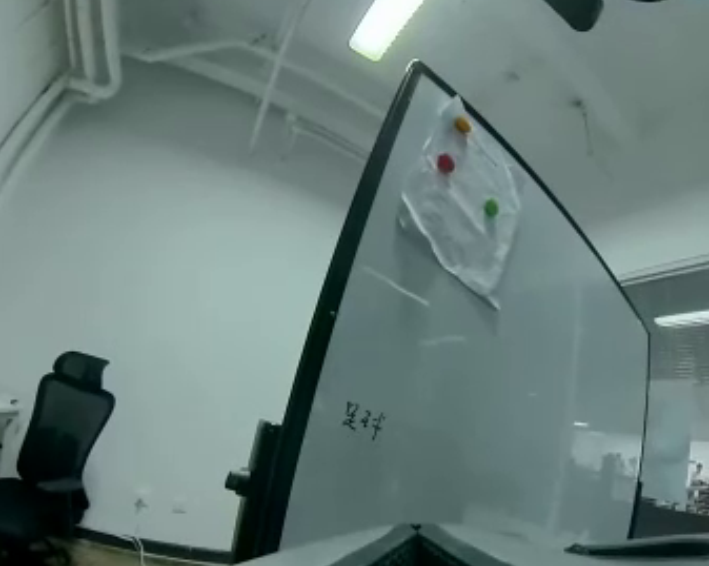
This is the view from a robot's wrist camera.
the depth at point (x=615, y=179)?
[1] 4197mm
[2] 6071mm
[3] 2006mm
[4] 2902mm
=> 3
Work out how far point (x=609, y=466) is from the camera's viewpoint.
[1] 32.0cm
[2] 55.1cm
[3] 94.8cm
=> 2
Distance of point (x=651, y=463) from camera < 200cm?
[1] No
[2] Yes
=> 2
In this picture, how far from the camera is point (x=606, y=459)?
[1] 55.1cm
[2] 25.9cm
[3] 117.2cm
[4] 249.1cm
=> 1
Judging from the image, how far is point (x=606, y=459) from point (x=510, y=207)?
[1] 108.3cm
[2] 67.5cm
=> 2
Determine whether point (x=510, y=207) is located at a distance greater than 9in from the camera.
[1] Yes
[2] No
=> 1
